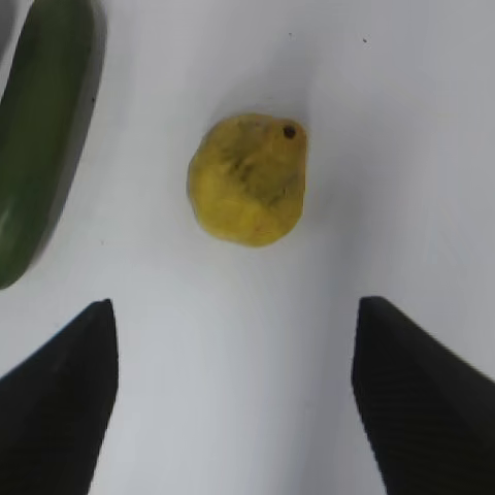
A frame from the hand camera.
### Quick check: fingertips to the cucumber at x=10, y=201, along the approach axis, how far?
0.148 m.

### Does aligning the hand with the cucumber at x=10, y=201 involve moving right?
Nope.

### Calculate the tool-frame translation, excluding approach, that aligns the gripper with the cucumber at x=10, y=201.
0.114 m to the left / 0.023 m down.

